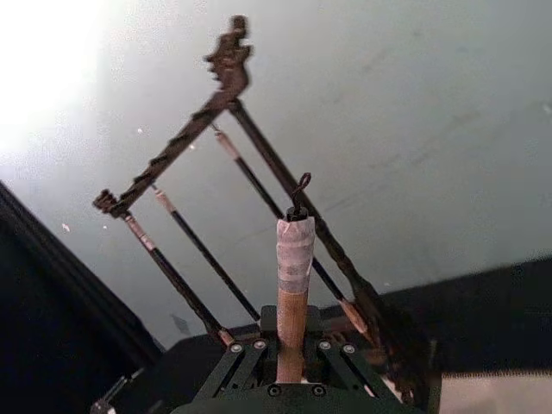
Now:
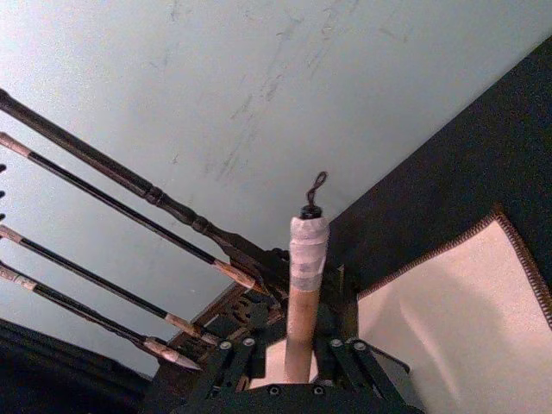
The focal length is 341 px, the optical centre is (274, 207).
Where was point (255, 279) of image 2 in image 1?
[368, 327]
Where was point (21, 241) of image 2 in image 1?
[173, 212]
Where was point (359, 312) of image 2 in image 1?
[442, 391]
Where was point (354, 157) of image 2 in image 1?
[468, 242]
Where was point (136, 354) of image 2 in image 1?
[163, 323]
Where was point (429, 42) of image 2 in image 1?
out of view
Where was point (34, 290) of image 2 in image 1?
[152, 251]
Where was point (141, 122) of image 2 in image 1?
[286, 139]
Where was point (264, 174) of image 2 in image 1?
[373, 223]
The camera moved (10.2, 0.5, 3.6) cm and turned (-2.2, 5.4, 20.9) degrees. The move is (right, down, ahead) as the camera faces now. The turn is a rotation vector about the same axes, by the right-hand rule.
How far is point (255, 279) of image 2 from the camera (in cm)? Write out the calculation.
In image 1: (368, 327)
Lens distortion: small
Corrected for the turn = (368, 327) rotated by (2.2, -5.4, -20.9) degrees = (367, 276)
Disparity in x = 367 - 255 = 112 px
Pixels from centre = 367 - 274 = 93 px
Depth = (focal length × move right - pixels from centre × move ahead) / disparity = (341 × 10.2 - 93 × 3.6) / 112 = (3478.2 - 334.8) / 112 = 3143.4 / 112 = 28.1 cm
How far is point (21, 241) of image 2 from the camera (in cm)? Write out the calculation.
In image 1: (173, 212)
Lens distortion: small
Corrected for the turn = (173, 212) rotated by (2.2, -5.4, -20.9) degrees = (144, 242)
Disparity in x = 144 - 21 = 123 px
Pixels from centre = 144 - 274 = -130 px
Depth = (focal length × move right - pixels from centre × move ahead) / disparity = (341 × 10.2 - (-130) × 3.6) / 123 = (3478.2 - (-468)) / 123 = 3946.2 / 123 = 32.1 cm
